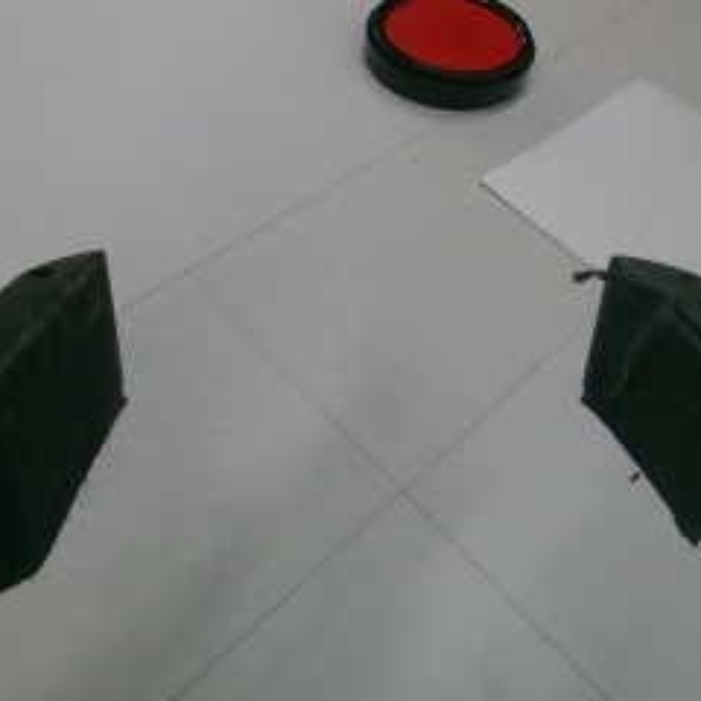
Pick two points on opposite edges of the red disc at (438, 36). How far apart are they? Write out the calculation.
Physical span: about 5.5 cm
Edges: (387, 36), (518, 36)
Span in pixels = 518 - 387 = 131 px
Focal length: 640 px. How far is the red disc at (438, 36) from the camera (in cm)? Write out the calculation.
Distance from the camera = focal length * physical span / span in pixels = 640 * 5.5 / 131 = 26.9 cm
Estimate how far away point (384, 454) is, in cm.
16.6
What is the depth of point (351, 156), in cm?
22.9
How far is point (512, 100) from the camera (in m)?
0.256
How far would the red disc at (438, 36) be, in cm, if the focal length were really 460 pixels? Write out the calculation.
Distance from the camera = focal length * physical span / span in pixels = 460 * 5.5 / 131 = 19.3 cm
